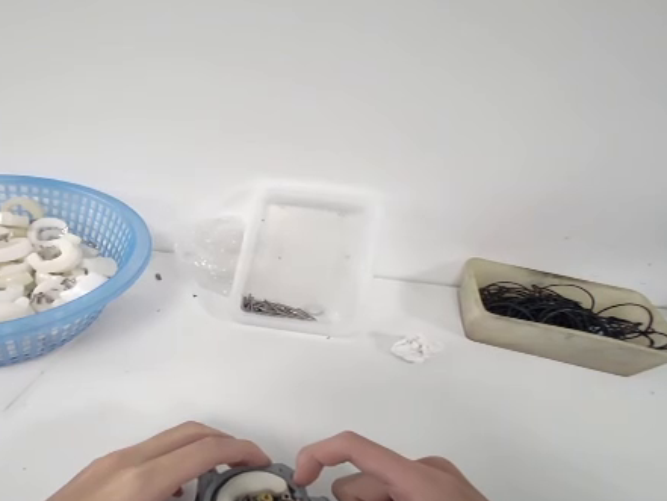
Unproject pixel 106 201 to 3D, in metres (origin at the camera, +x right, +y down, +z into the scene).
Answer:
(-0.212, -0.062, 0.416)

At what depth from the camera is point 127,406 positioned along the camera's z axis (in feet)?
1.05

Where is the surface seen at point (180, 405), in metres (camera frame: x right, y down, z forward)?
(-0.112, 0.153, 0.336)

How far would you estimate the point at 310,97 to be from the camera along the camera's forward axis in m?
1.17

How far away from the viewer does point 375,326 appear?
0.49m

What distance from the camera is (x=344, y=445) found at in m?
0.24

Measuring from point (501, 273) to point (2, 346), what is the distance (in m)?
0.49

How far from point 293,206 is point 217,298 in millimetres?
146

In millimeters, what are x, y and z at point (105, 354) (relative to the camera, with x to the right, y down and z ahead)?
(-186, 114, 360)

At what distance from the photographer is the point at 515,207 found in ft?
3.62

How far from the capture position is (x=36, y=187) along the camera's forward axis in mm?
422

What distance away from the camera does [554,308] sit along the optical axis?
0.54 metres

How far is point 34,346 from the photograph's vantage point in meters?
0.30

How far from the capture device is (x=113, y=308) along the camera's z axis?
16.00 inches
